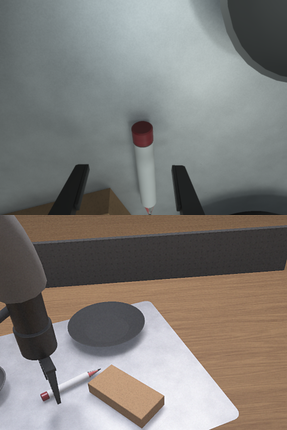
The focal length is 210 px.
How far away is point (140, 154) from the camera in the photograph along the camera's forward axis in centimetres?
15.5

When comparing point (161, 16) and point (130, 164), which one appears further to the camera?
point (130, 164)

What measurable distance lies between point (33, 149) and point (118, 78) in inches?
3.75

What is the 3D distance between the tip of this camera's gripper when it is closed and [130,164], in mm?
38

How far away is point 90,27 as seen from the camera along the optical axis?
113 millimetres

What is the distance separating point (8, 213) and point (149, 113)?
7.75 inches

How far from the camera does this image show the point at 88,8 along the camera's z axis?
108mm

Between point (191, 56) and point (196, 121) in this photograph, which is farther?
point (196, 121)

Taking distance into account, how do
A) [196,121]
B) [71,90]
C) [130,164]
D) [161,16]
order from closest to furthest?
1. [161,16]
2. [71,90]
3. [196,121]
4. [130,164]

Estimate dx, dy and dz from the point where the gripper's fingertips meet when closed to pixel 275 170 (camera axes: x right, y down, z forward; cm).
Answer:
(13.8, 1.9, 5.5)

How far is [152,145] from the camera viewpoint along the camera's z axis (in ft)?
0.506

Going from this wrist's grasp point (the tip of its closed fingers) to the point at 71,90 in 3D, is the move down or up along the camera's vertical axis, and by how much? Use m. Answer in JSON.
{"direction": "up", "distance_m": 0.054}

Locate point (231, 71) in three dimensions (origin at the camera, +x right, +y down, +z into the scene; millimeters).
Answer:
(57, -24, 134)

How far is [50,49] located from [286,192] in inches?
10.64

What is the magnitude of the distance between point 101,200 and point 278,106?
0.170 metres

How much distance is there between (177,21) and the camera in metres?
0.114

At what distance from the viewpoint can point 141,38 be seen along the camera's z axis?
0.388 feet

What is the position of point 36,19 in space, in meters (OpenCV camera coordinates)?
(-0.057, -0.047, 0.109)

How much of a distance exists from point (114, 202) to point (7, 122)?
0.120m

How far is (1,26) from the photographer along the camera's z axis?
11.0 cm

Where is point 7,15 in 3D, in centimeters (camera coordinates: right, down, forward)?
(-7.0, -4.8, 10.7)

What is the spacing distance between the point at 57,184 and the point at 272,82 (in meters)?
0.200

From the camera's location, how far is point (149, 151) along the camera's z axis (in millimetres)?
154

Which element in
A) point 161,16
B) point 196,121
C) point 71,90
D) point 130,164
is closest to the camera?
point 161,16

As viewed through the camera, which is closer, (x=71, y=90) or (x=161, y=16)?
(x=161, y=16)

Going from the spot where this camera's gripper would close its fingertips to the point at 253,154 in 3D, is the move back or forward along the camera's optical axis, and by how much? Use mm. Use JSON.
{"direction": "forward", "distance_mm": 38}

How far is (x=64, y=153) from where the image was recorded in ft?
0.562
